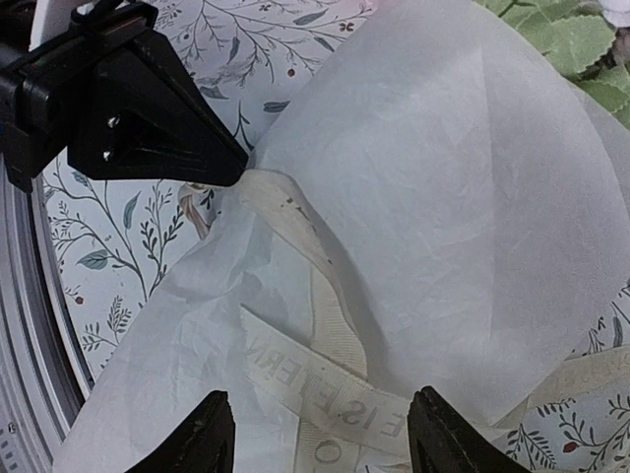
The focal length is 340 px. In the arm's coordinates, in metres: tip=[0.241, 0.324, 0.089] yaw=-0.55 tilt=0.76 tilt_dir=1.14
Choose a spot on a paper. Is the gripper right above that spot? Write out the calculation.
Paper: pixel (454, 168)
Where the gripper would land: (328, 394)
Offset right in the picture: about 0.049 m
Offset up in the picture: about 0.076 m
Picture right, in the arm's axes = (cos(yaw), sin(yaw)) = (cos(-0.55), sin(-0.55)) = (0.853, -0.523)
Picture up, in the arm's axes = (-sin(yaw), cos(yaw)) = (0.523, 0.853)
Move = offset right * picture right + offset up * picture up = 0.049 * (0.853, -0.523) + 0.076 * (0.523, 0.853) = (0.082, 0.039) m
New position = tip + move = (0.241, 0.324) + (0.082, 0.039) = (0.323, 0.363) m
Distance to move = sqrt(0.082^2 + 0.039^2) = 0.091 m
Lined up (within 0.02 m)? 0.091 >= 0.02, so no
